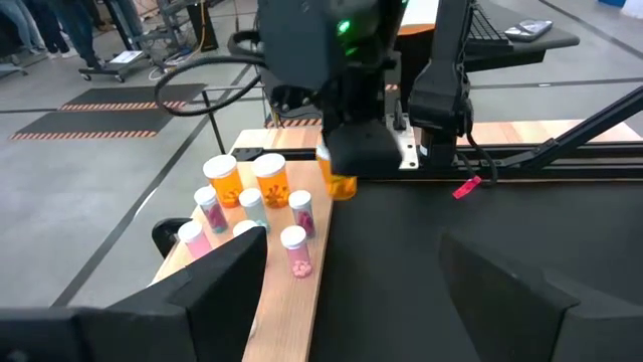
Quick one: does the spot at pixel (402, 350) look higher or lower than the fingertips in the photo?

Lower.

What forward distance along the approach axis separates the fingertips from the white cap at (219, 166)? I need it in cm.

About 33.1 centimeters.

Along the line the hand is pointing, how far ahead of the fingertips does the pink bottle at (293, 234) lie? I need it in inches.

About 8.0 inches.

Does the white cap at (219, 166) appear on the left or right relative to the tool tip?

Left.

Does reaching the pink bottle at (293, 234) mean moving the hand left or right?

Left.

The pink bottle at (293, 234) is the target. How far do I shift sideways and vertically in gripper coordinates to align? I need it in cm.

Left 4.2 centimeters / down 10.9 centimeters.

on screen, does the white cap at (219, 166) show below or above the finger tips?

Above.

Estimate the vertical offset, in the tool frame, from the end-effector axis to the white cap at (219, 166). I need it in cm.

Down 7.4 centimeters.

